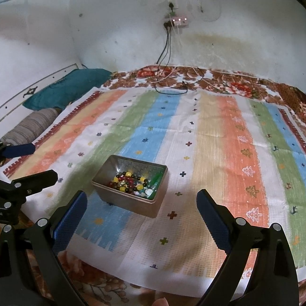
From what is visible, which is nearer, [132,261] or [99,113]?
[132,261]

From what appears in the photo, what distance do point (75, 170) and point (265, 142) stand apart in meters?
0.644

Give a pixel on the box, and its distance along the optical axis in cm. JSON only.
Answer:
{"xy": [132, 202], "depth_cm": 26.0}

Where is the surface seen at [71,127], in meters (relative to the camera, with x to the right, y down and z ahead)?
(-0.379, -0.123, 0.593)

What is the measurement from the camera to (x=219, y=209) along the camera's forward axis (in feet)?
0.271

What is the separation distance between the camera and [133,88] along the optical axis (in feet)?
2.807

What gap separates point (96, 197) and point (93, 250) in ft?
0.441

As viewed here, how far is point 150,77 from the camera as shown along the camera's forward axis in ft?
3.077

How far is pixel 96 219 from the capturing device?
0.889 feet

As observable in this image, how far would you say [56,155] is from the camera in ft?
1.459

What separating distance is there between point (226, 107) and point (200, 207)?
2.066 ft

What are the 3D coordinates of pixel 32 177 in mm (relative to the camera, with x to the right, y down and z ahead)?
(-113, 23, 101)

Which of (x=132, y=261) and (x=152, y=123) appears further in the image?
(x=152, y=123)

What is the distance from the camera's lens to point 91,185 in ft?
1.128

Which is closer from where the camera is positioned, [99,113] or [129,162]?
[129,162]

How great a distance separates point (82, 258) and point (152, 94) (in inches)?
30.35

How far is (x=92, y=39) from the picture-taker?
0.915 m

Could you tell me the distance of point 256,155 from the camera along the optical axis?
1.208ft
